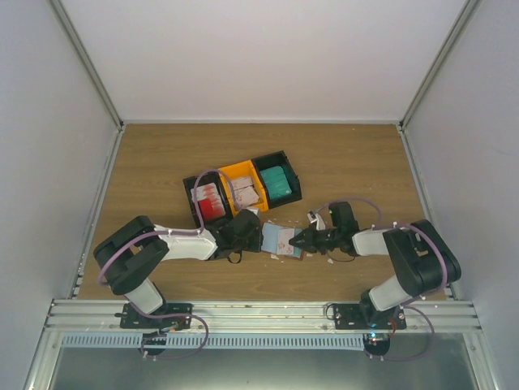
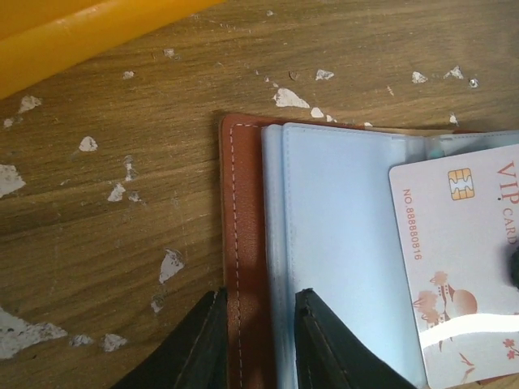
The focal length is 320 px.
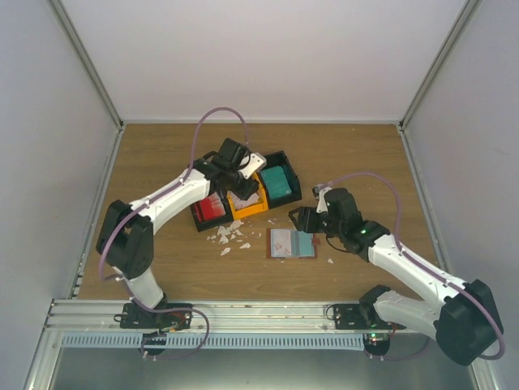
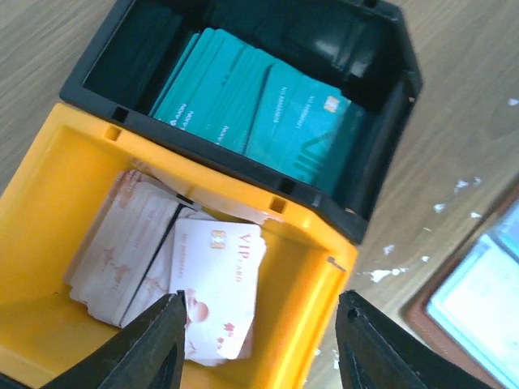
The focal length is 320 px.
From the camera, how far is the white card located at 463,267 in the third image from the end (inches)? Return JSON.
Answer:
{"value_in": 4.6}
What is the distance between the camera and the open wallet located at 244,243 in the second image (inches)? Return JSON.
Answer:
{"value_in": 3.9}
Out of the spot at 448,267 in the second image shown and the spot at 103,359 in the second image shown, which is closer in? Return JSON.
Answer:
{"value": "spot at 103,359 in the second image shown"}
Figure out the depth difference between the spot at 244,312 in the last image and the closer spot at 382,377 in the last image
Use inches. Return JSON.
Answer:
{"value_in": 5.4}
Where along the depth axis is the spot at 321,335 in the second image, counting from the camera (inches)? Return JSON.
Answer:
{"value_in": 2.6}
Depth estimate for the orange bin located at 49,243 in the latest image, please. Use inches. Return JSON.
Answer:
{"value_in": 7.2}
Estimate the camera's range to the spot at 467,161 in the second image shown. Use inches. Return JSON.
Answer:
{"value_in": 4.7}
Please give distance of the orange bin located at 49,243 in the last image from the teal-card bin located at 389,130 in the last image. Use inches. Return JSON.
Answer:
{"value_in": 8.4}
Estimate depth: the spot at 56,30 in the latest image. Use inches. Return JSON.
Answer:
{"value_in": 9.8}
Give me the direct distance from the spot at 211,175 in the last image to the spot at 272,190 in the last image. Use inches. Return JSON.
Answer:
{"value_in": 1.2}
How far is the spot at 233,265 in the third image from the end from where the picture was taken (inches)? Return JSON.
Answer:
{"value_in": 3.9}
